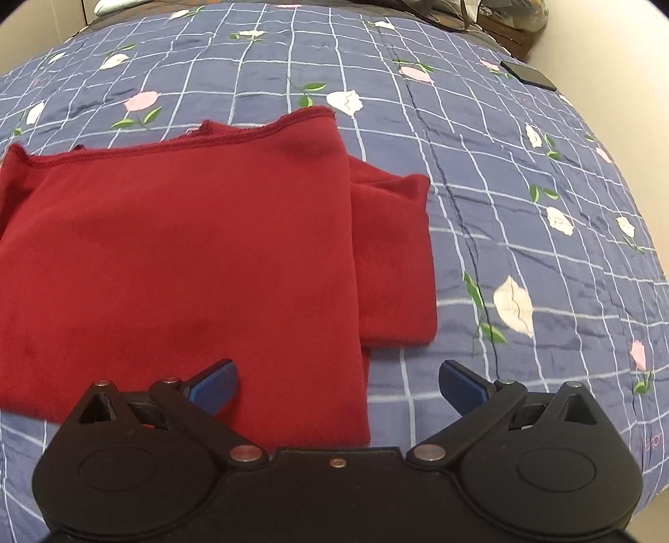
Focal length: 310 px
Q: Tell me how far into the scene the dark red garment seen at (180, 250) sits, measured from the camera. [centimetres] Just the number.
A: 18.9
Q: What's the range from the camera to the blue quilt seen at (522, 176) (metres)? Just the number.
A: 0.323
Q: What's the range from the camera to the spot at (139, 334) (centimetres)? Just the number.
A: 16.5
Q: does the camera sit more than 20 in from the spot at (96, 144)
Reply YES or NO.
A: NO
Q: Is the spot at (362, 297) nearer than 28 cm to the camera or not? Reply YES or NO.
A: YES
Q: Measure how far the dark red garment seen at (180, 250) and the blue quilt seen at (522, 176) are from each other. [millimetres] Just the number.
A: 378
